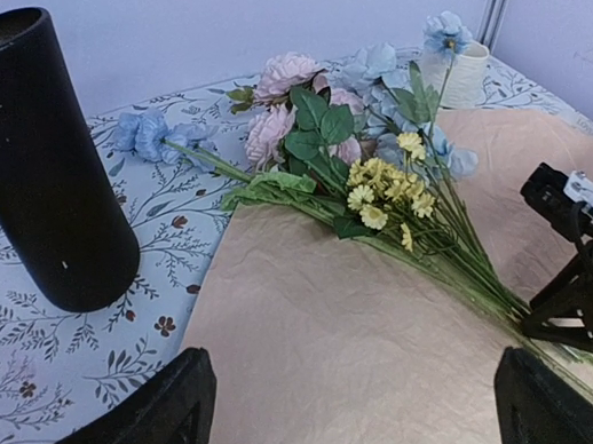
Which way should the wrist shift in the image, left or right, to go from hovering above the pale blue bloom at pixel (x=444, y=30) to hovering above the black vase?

left

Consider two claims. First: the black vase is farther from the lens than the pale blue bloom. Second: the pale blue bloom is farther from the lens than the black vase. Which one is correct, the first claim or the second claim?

the second claim

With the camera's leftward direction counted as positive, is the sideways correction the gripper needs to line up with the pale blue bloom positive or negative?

negative

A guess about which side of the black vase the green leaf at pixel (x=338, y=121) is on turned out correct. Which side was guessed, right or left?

right

